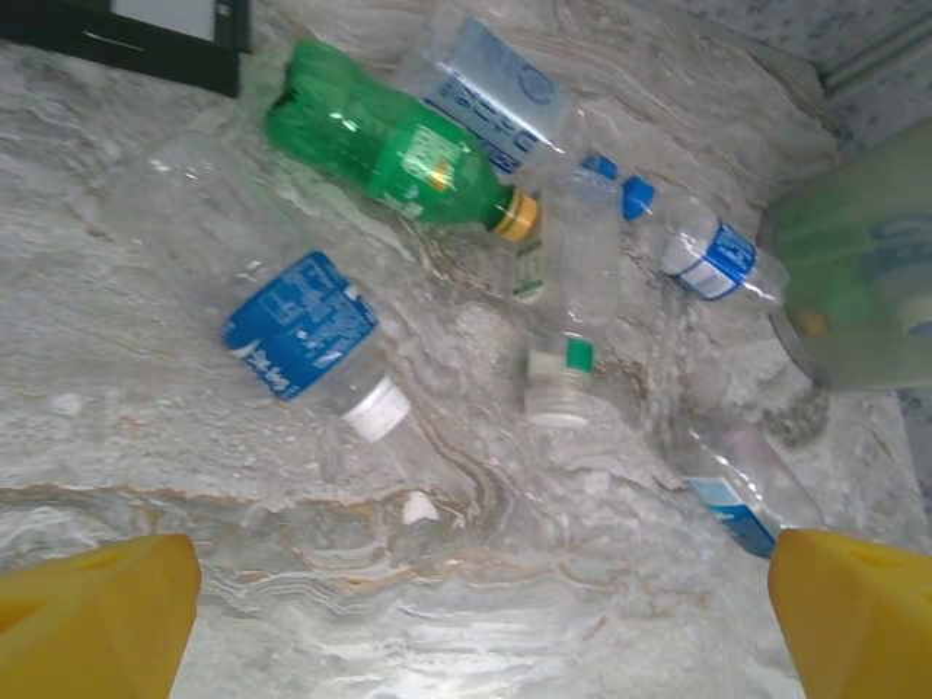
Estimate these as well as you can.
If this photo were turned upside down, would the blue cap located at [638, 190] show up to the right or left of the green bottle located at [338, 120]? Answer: Left
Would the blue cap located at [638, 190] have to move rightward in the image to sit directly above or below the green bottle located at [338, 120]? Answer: No
